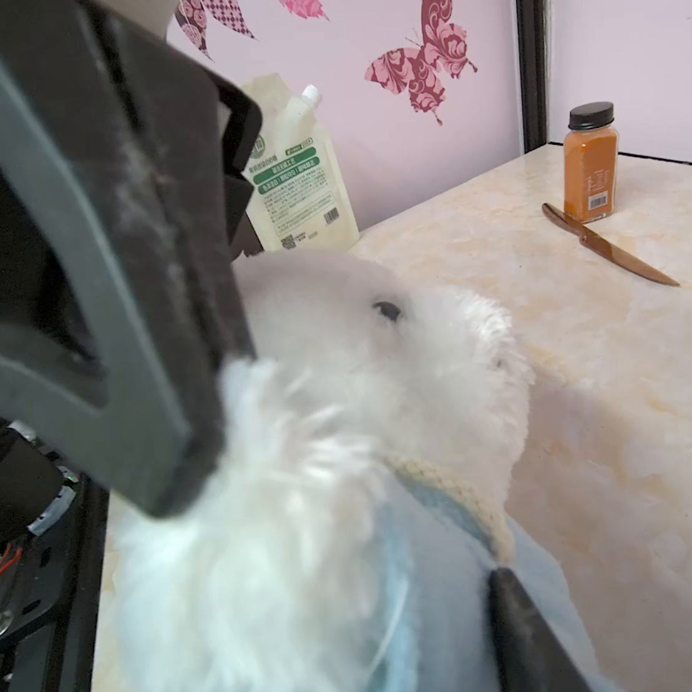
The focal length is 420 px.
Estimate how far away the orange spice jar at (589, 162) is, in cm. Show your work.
True size ≈ 5.0 cm
Opposite edges: (565, 162), (615, 162)
Apparent size = 615 - 565 = 50 px
Distance from the camera = focal length * true size / apparent size = 420 * 5.0 / 50 = 42.0 cm
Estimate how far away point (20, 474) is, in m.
0.289
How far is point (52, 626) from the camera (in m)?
0.258
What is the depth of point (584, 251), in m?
0.436
